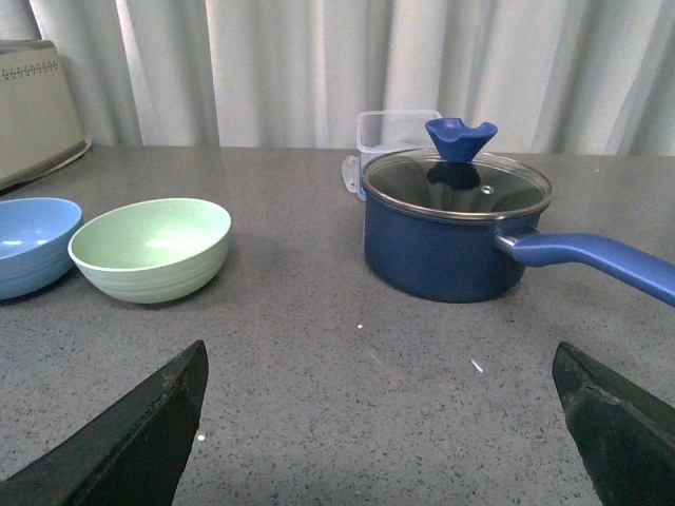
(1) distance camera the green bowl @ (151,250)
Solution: That's 424 millimeters.
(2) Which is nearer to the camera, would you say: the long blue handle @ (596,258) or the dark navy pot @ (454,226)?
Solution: The long blue handle is nearer the lens.
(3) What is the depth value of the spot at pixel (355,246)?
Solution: Maybe 460 millimeters.
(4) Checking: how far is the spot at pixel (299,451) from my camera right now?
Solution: 248 millimeters.
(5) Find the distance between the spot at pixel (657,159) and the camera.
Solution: Around 716 millimeters.
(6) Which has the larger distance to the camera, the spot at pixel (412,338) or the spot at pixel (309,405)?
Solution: That's the spot at pixel (412,338).
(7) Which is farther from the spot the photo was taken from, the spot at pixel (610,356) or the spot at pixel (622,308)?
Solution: The spot at pixel (622,308), by depth.
